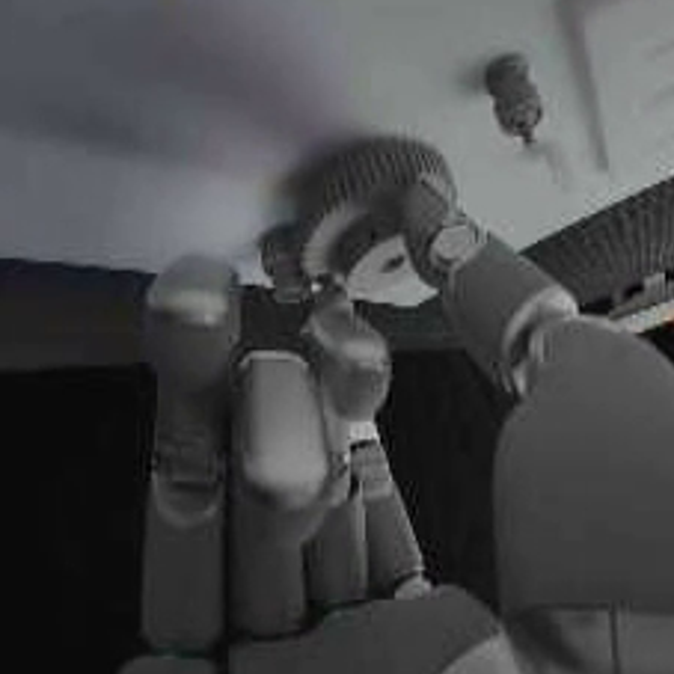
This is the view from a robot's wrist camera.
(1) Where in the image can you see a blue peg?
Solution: not in the image
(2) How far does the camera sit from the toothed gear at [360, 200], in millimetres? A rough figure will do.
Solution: 120
